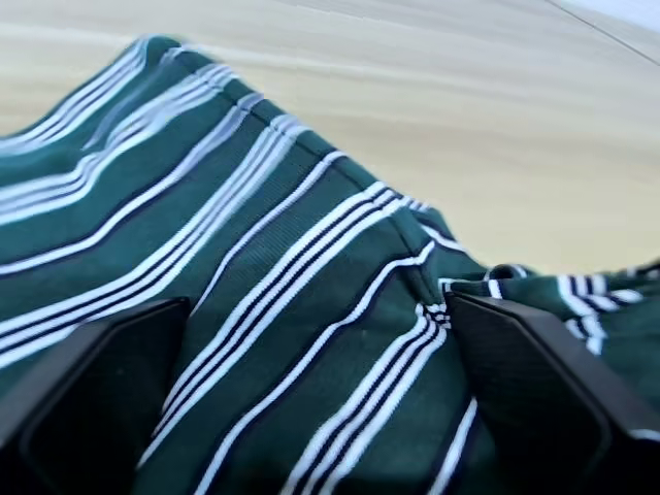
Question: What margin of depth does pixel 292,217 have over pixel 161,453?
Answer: 1.3 inches

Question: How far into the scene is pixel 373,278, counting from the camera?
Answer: 3.9 inches

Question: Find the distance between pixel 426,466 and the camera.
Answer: 3.1 inches

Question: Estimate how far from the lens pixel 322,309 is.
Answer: 3.8 inches

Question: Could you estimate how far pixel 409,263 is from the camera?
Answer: 3.9 inches

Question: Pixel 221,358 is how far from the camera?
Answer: 3.5 inches

